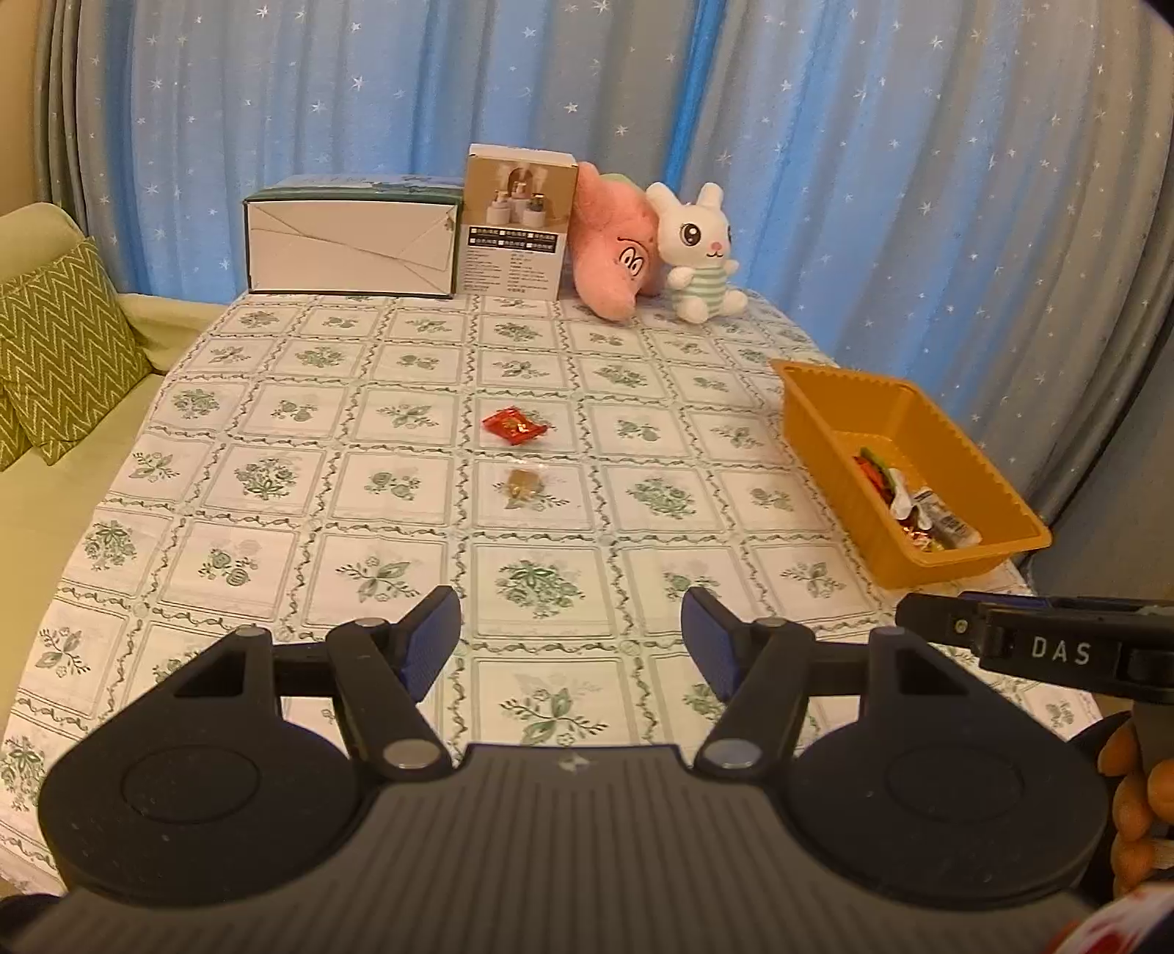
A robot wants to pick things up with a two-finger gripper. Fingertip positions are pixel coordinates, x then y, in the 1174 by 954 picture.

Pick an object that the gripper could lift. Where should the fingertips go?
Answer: [[490, 404], [539, 462]]

